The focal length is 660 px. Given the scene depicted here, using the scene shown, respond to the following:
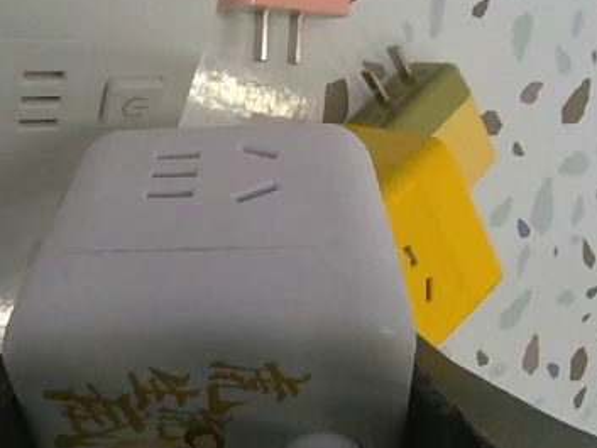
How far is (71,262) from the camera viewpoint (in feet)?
0.30

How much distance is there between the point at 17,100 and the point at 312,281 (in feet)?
0.24

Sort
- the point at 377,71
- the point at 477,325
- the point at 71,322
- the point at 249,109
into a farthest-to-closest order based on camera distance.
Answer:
the point at 477,325
the point at 377,71
the point at 249,109
the point at 71,322

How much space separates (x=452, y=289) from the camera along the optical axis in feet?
0.68

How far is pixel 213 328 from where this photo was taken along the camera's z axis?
8.5 cm

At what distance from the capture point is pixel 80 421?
9.2 centimetres

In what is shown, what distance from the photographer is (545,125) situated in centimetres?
30.1

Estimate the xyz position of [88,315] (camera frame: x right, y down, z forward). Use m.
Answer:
(-0.027, 0.012, 0.085)

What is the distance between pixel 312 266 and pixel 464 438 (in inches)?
1.16

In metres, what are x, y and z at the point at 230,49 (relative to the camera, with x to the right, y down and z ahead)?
(-0.022, -0.057, 0.213)

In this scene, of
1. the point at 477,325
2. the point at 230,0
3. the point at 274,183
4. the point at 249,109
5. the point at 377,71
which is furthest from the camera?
the point at 477,325

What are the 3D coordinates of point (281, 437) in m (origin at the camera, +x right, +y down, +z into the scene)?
(-0.003, 0.031, 0.095)

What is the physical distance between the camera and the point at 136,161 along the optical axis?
11.6 centimetres

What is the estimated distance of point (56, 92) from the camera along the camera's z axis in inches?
4.94

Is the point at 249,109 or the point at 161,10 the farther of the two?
the point at 249,109

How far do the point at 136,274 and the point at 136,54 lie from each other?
5.5 cm

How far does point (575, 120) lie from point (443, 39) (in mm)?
92

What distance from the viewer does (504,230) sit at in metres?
0.30

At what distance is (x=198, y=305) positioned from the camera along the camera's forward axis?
0.282 feet

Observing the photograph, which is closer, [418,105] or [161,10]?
[161,10]

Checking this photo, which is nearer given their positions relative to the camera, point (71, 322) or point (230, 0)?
point (71, 322)

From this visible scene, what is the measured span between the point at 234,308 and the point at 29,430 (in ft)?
0.13

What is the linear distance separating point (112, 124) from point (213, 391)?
70 mm
